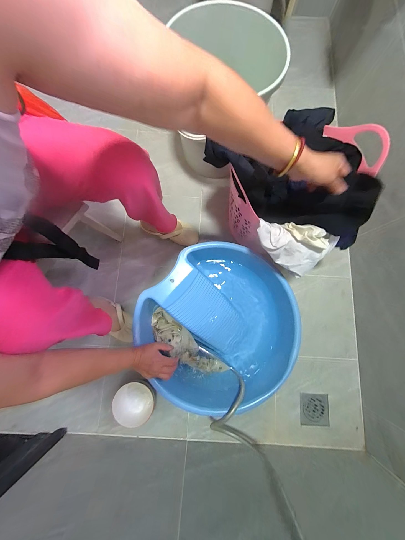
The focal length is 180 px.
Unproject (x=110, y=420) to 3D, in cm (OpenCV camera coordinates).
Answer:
(-32.2, 52.9, 65.1)

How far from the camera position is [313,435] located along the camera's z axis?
25.19 inches

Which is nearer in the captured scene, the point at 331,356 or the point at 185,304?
the point at 185,304

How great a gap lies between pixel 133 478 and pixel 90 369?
13.67 inches

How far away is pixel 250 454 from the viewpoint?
57.7 cm

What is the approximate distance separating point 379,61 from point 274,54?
0.492 meters

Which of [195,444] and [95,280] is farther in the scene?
[95,280]

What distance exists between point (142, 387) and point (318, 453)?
629 millimetres

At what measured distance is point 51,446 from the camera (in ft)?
1.891

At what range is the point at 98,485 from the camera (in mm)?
459

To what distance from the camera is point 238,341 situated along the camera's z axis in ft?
2.126

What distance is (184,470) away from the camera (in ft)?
1.616

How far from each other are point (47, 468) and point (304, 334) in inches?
34.71

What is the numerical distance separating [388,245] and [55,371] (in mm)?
966

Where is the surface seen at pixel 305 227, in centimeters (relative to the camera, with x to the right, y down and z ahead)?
(23.6, -9.8, 42.5)

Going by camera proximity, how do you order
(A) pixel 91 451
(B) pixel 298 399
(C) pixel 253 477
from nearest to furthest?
1. (C) pixel 253 477
2. (A) pixel 91 451
3. (B) pixel 298 399

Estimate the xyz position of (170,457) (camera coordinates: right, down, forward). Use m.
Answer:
(-0.093, 0.544, 0.535)

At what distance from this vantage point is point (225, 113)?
0.823 ft

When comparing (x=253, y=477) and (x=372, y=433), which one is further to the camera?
(x=372, y=433)

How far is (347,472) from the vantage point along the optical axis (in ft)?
1.830

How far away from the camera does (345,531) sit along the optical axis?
0.410 meters

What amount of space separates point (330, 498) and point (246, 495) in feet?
0.735

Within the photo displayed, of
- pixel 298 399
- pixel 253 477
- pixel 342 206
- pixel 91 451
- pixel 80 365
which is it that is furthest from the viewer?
pixel 298 399
